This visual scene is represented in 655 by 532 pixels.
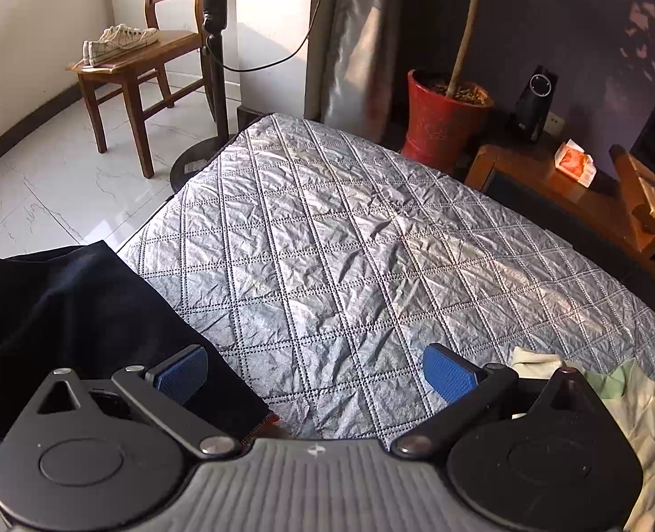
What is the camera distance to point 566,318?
12.96 inches

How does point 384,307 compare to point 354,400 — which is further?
point 384,307

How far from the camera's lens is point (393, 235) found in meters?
0.372

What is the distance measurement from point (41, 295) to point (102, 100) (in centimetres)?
115.9

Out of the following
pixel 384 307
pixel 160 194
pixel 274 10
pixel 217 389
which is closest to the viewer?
pixel 217 389

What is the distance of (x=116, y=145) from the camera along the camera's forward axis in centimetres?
106.9

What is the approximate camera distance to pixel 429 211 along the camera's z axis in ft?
1.320

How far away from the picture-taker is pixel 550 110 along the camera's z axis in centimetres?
89.2

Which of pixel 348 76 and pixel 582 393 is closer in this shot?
pixel 582 393

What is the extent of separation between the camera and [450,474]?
5.0 cm

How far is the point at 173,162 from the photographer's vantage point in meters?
1.018

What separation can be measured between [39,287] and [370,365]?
285mm

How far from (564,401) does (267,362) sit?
0.786ft

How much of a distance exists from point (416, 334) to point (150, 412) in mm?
269

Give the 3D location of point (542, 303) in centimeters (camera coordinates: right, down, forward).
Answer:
(25.8, 4.4, 33.9)

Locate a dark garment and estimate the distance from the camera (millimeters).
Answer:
(63, 320), 179 millimeters

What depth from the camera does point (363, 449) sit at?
6.0 cm

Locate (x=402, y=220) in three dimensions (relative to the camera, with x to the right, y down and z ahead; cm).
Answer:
(8.8, -5.3, 38.3)
